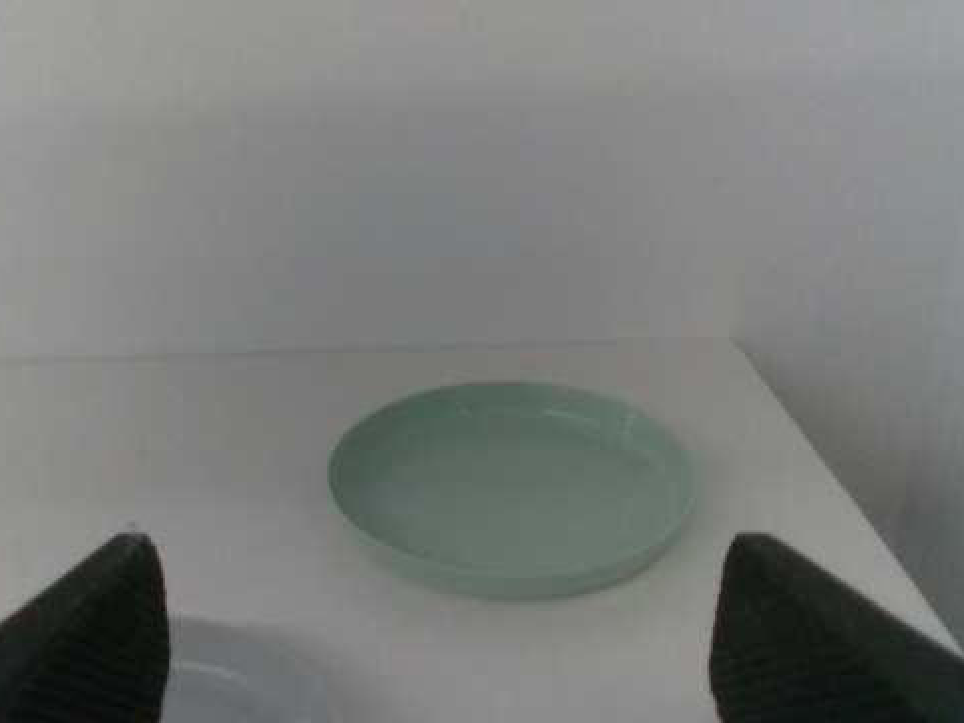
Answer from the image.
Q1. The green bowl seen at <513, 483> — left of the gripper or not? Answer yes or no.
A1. No

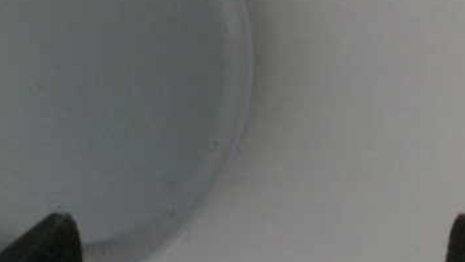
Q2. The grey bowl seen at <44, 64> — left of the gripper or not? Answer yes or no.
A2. Yes

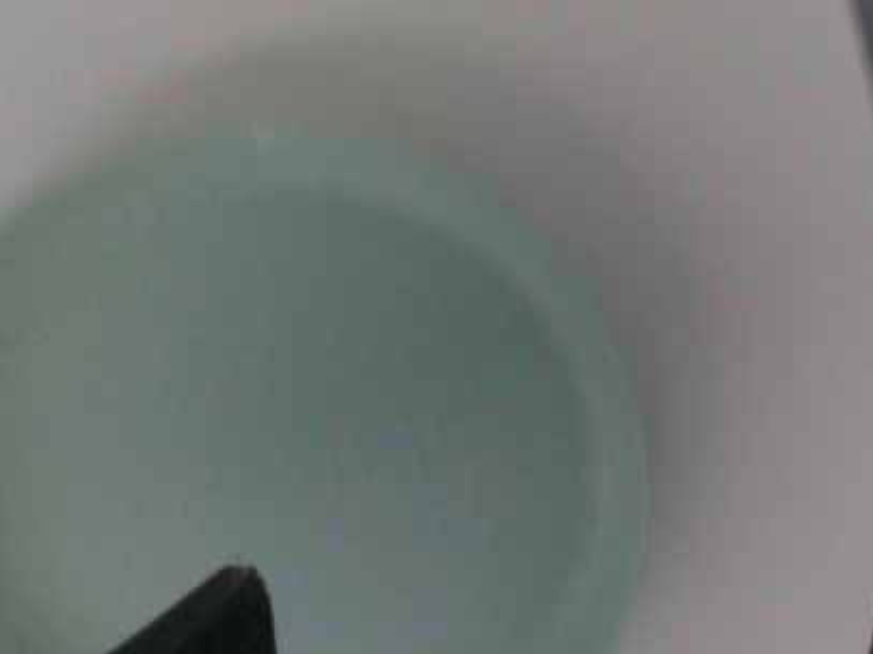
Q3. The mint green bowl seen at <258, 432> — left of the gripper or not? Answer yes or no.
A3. Yes

